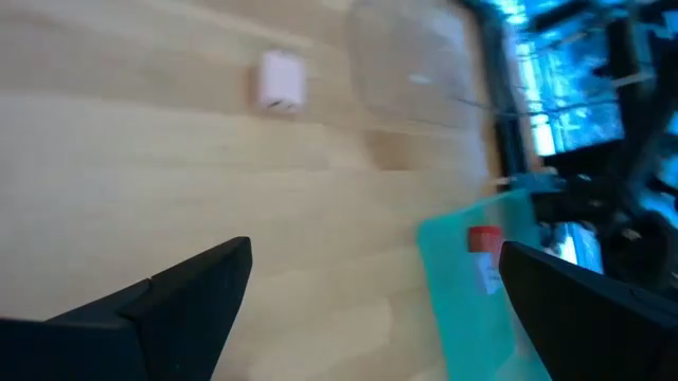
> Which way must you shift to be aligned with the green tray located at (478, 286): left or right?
The green tray located at (478, 286)? right.
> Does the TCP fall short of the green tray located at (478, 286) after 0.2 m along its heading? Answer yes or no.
yes
